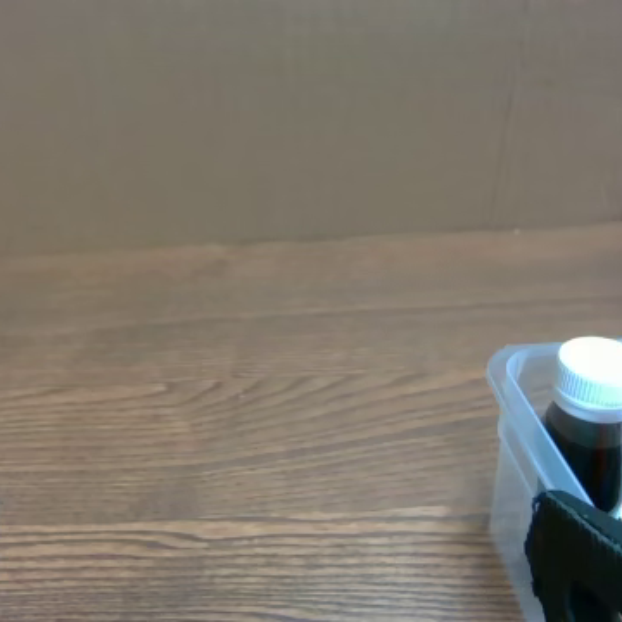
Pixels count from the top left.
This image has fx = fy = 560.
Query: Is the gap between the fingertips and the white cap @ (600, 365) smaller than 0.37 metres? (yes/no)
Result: yes
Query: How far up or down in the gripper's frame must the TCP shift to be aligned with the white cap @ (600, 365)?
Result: down by 0.037 metres
